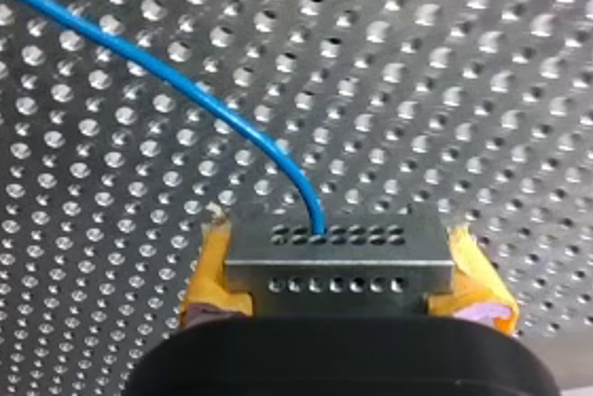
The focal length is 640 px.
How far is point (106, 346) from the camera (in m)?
0.41
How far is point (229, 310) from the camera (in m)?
0.11
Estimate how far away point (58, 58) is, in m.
0.27
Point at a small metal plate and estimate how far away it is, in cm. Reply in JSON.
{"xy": [365, 270], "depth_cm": 11.1}
